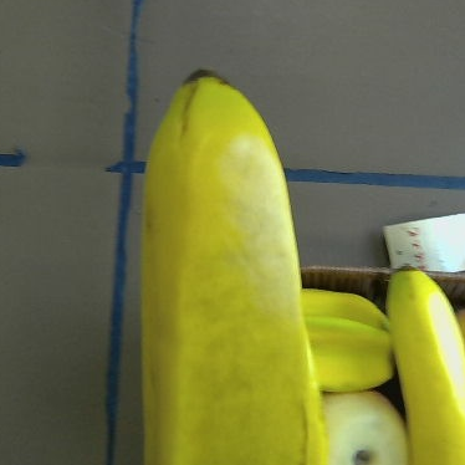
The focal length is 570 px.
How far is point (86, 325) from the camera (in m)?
0.464
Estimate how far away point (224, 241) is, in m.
0.122
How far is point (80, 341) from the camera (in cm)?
46.3
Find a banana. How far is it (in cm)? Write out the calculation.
Location: (233, 407)
Edges: (141, 293), (298, 291)
Apparent span = √((298 - 141)² + (293 - 291)²) = 157 px
Actual span ≈ 3.6 cm
Depth = focal length × actual span / apparent span = 570 × 3.6 / 157 = 13.1 cm
